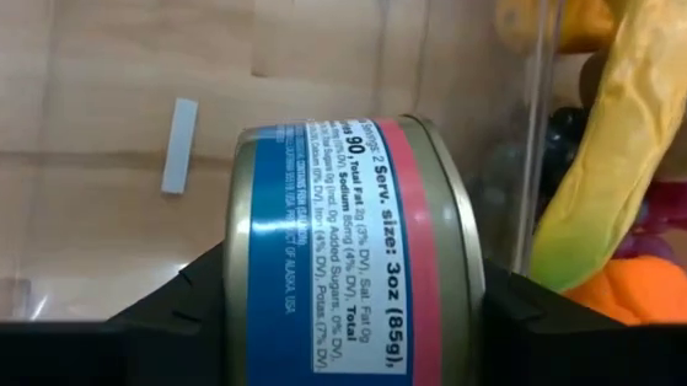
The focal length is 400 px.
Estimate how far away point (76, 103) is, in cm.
15.5
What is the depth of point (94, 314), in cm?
15.8
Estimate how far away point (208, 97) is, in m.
0.17
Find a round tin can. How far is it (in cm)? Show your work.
Position in the image: (353, 267)
Opposite edges: (226, 250), (479, 250)
Apparent size = 479 - 226 = 253 px
Actual size ≈ 4.4 cm
Depth = focal length · actual size / apparent size = 400 · 4.4 / 253 = 7.0 cm
